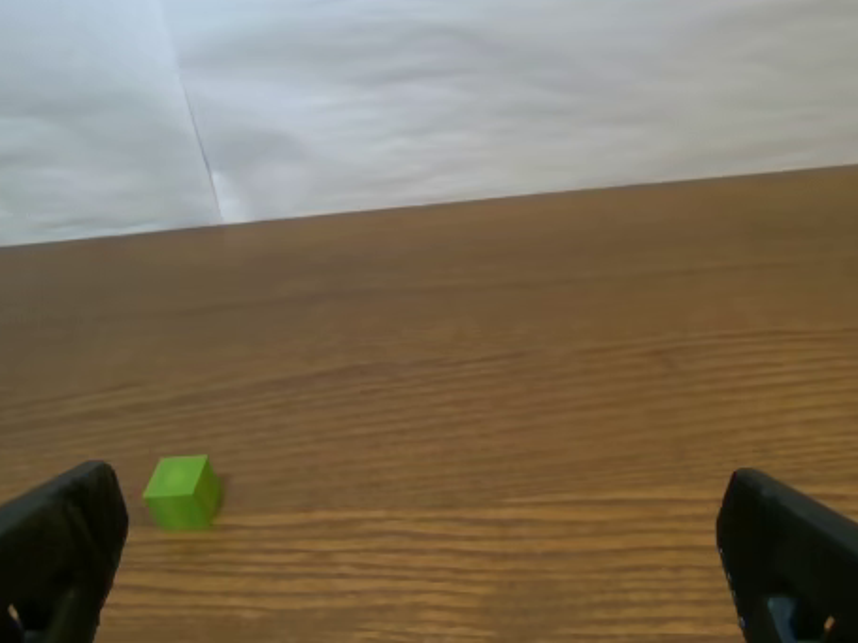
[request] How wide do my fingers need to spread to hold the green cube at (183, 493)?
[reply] 3.9 cm
